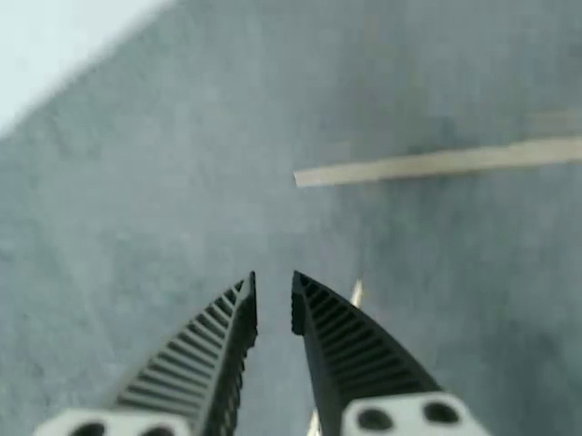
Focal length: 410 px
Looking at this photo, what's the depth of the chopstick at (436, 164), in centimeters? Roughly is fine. 27 centimeters
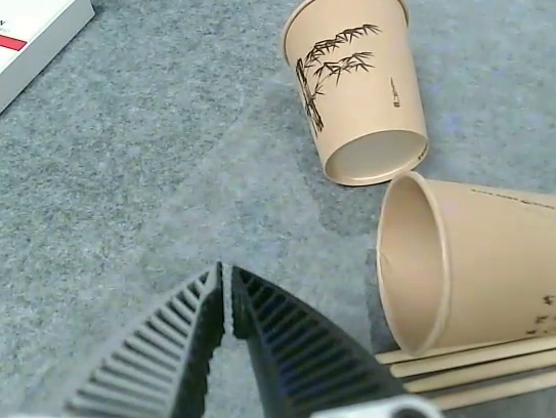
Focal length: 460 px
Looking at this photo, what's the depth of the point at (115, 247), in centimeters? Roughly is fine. 24 centimeters
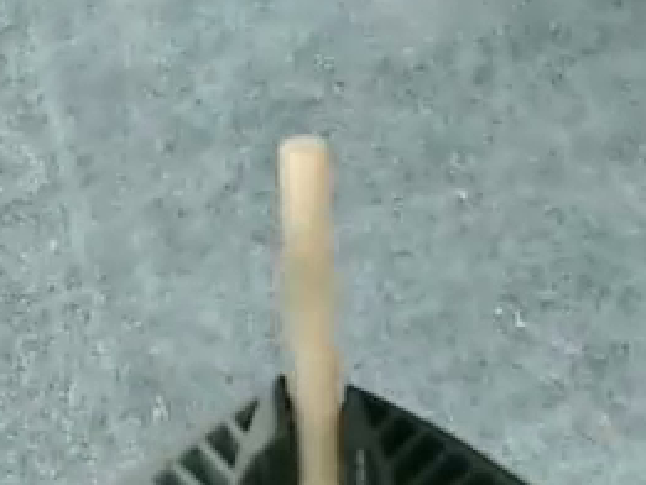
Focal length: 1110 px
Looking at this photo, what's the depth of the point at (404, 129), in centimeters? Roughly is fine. 27 centimeters
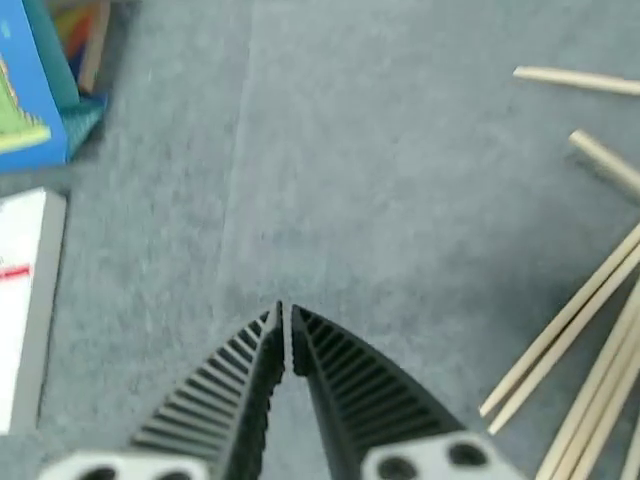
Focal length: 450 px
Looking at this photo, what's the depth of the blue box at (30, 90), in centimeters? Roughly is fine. 36 centimeters
